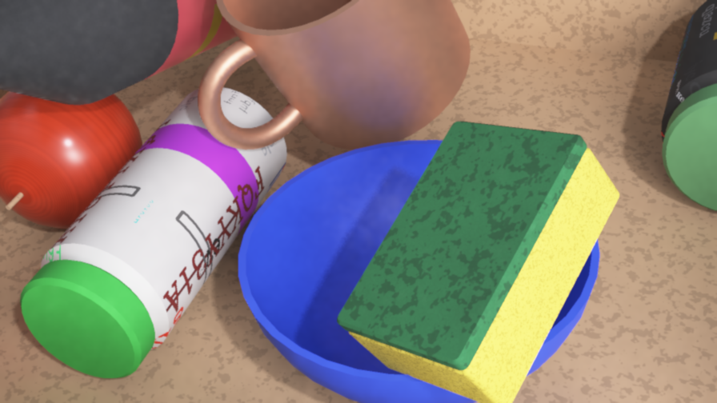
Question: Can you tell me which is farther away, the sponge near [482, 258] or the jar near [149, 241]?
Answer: The jar

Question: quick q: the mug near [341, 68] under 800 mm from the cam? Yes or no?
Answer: Yes

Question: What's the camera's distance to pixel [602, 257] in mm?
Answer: 461 mm

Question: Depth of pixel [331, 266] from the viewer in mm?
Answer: 450 mm

